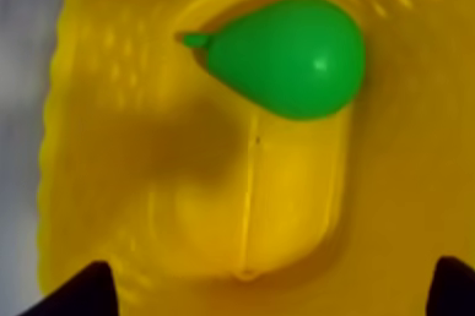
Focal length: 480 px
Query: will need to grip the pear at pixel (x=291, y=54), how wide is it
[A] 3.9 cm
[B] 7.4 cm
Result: B
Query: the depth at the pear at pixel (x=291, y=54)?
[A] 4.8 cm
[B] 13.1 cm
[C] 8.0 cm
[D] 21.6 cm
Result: D
